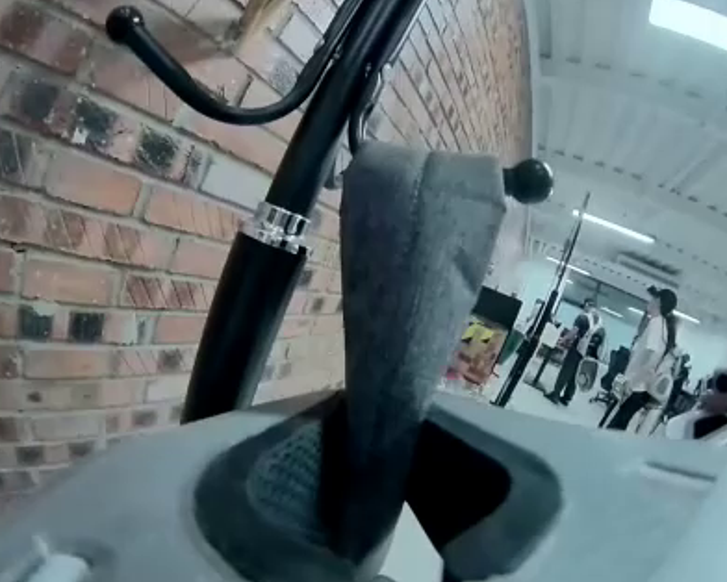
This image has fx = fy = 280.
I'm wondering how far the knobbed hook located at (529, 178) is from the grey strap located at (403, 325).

9.1 cm

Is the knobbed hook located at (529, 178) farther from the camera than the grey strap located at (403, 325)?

yes

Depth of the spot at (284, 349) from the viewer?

63.3 cm

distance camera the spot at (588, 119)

191.2 cm

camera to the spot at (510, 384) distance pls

134.7 cm

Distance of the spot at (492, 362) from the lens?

148.9 cm

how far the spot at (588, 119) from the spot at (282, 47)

305.6 cm

